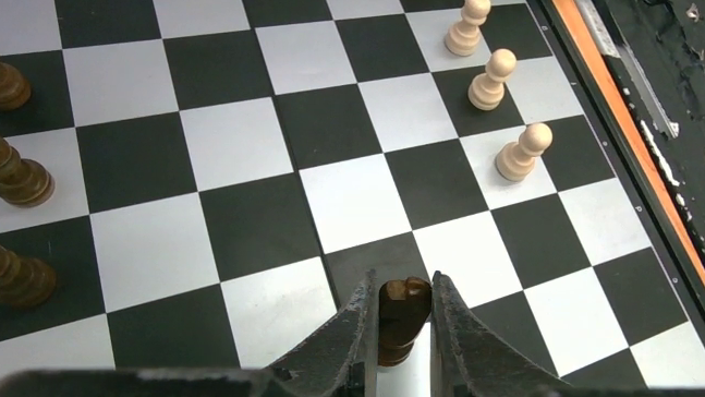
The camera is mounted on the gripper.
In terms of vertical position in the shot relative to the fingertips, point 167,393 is further down.
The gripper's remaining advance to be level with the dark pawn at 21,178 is 1 inch.
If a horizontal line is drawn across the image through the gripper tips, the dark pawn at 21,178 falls above it.
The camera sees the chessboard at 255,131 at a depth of 7 inches.
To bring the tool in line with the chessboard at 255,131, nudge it left.
